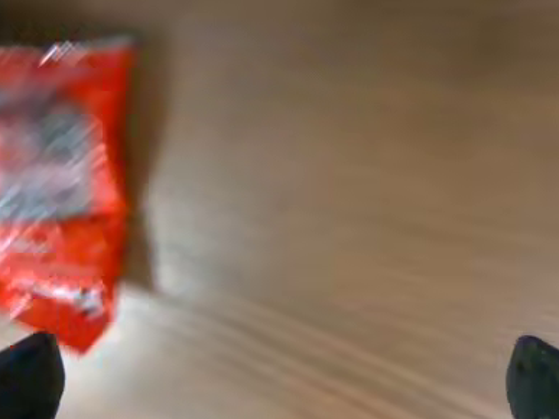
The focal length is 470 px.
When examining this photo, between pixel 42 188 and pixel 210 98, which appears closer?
pixel 210 98

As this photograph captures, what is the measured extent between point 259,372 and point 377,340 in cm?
6.8

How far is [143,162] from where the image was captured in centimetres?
25.5

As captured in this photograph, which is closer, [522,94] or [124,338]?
[522,94]

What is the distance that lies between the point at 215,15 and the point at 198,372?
18.5cm

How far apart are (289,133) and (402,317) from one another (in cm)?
9.1

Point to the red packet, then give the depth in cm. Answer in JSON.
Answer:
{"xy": [42, 189], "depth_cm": 24.9}

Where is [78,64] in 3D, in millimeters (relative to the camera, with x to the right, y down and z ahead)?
(-107, -77, 246)

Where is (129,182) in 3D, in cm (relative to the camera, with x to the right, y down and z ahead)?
(-8.4, -1.5, 26.2)

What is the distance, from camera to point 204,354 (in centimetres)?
25.4

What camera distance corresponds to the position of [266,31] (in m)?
0.204

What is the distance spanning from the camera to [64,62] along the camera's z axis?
0.248 meters

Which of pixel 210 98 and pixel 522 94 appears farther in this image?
pixel 210 98

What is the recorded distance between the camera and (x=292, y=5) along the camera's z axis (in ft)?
0.645

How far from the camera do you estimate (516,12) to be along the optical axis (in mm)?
156

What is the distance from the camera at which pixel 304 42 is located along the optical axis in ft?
0.645

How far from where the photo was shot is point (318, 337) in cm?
21.6
